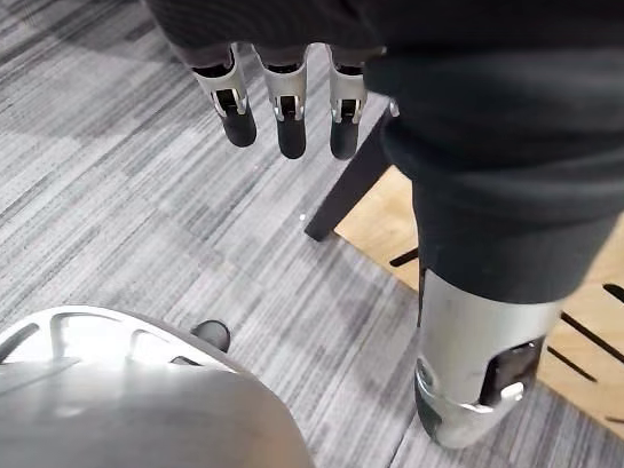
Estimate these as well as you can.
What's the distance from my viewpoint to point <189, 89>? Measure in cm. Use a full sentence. In camera coordinates, point <189, 89> has a depth of 69.5 cm.
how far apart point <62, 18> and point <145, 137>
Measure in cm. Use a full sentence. Point <62, 18> and point <145, 137> are 30.7 cm apart.
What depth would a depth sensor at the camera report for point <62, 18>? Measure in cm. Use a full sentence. The depth of point <62, 18> is 69.5 cm.
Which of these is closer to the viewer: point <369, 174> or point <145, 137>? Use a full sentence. Of the two, point <369, 174> and point <145, 137>, the one nearest the camera is point <369, 174>.
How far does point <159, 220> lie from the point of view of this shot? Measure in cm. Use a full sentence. Measured from the camera, point <159, 220> is 60.5 cm away.
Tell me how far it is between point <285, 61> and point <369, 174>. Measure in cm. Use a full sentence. Measured point to point, point <285, 61> and point <369, 174> are 32.6 cm apart.
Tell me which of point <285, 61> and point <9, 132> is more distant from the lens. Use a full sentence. Between point <285, 61> and point <9, 132>, the greater distance from the camera belongs to point <9, 132>.
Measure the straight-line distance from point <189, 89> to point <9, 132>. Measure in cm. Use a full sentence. Point <189, 89> and point <9, 132> are 30.4 cm apart.
